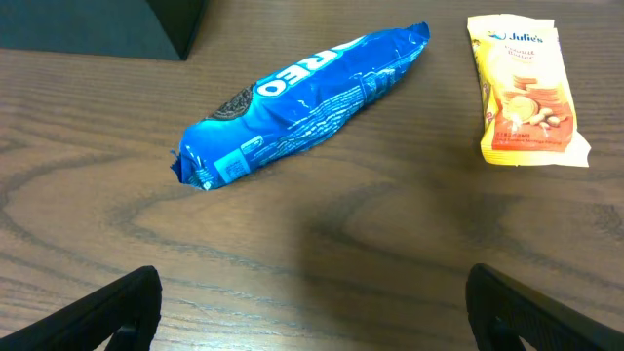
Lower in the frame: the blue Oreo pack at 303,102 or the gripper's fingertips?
the gripper's fingertips
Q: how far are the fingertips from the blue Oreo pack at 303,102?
5.0 inches
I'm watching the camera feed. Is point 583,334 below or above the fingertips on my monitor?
below
